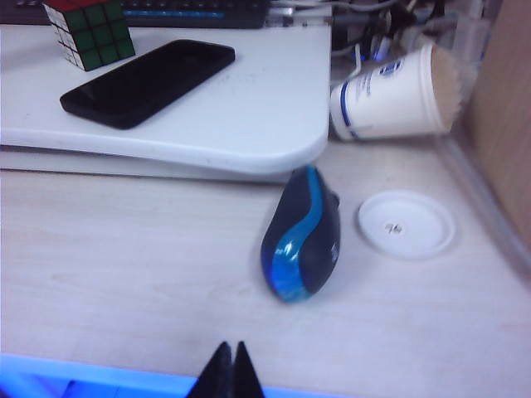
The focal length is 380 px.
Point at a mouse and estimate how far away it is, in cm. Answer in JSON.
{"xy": [303, 235], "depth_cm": 20.8}
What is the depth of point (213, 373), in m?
0.08
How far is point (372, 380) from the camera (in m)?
0.20
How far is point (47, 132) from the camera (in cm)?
29.9
